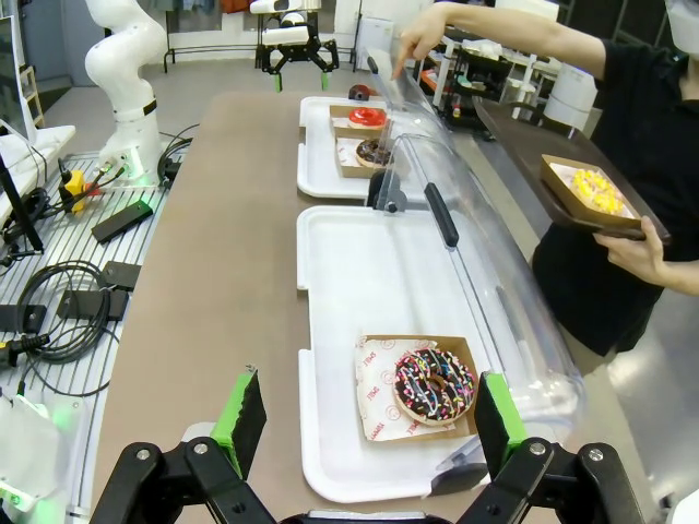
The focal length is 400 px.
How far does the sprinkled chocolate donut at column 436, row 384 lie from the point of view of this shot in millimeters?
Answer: The camera is 418mm from the sprinkled chocolate donut at column 436, row 384.
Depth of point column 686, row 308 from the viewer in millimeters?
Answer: I'd say 1939mm.
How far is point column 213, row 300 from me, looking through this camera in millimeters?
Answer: About 521mm.
